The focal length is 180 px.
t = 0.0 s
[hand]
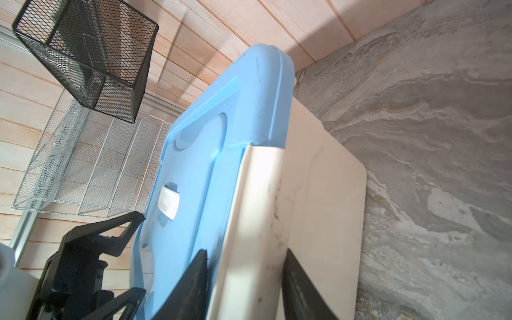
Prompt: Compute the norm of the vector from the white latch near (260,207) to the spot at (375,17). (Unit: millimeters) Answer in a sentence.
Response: It's about 300 mm.

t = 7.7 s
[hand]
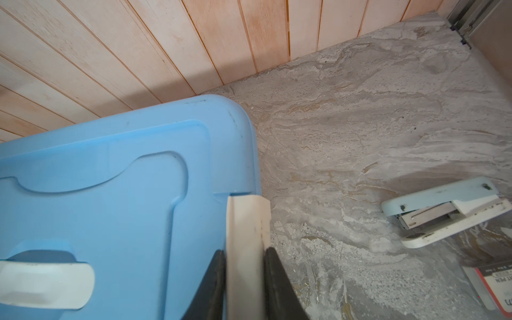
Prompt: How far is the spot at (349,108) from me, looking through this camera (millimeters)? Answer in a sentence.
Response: The depth is 281 mm.

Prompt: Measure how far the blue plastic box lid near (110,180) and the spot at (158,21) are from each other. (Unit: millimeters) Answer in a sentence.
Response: The distance is about 235 mm.

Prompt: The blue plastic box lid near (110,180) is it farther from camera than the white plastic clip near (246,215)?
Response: yes

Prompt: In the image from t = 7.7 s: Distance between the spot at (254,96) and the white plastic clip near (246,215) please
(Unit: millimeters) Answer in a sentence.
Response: That's roughly 279 mm.

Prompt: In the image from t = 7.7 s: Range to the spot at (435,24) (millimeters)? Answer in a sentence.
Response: It's about 285 mm away.

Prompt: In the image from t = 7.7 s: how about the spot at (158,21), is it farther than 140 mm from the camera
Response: yes

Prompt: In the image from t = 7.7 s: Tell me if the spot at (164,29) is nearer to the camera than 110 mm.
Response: no

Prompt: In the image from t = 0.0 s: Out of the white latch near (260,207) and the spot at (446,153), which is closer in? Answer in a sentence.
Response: The closer one is the white latch near (260,207).

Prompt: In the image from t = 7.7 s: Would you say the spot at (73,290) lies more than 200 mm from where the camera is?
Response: no

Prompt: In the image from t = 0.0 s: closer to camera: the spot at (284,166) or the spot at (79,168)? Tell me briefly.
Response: Should be the spot at (284,166).

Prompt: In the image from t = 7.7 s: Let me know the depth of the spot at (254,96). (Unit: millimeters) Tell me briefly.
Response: Looks like 338 mm.

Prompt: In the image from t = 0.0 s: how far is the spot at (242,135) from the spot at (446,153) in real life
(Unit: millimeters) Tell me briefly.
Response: About 187 mm.

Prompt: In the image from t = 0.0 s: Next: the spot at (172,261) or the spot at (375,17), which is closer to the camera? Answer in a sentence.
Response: The spot at (172,261) is in front.

